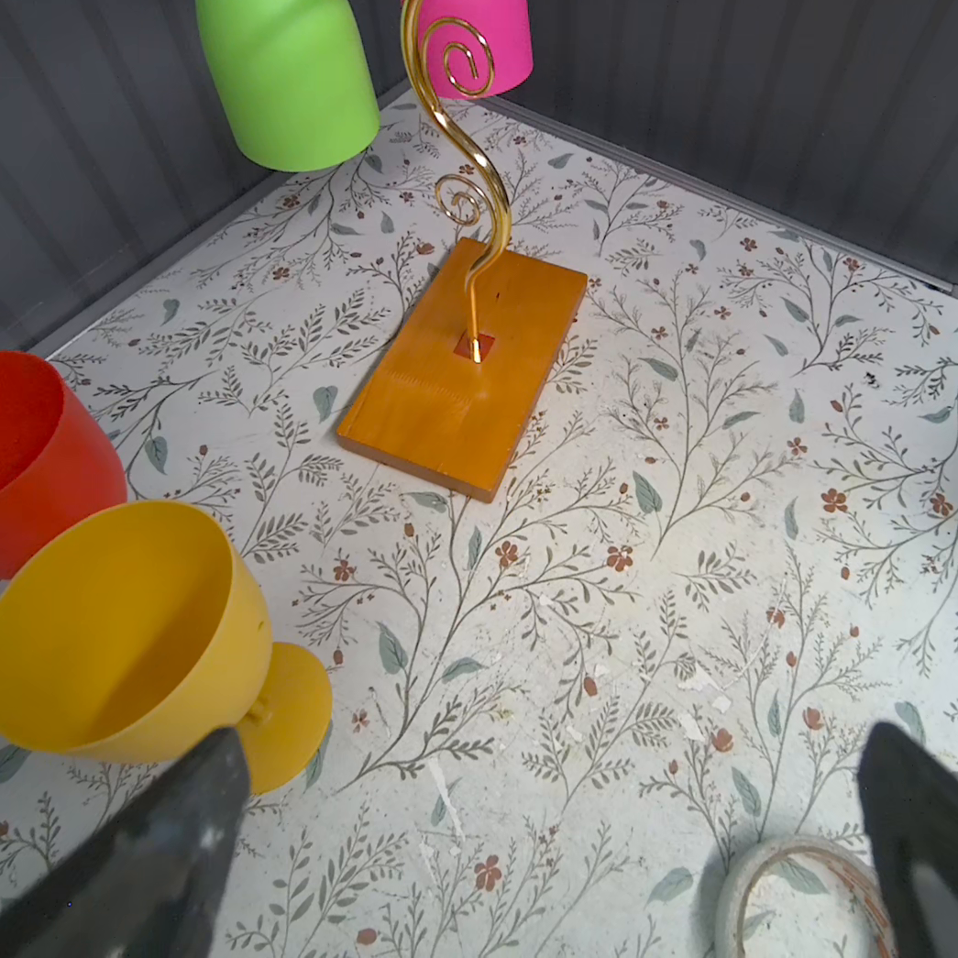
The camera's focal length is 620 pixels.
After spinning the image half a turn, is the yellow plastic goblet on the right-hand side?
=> yes
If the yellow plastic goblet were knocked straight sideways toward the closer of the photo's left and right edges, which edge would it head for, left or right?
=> left
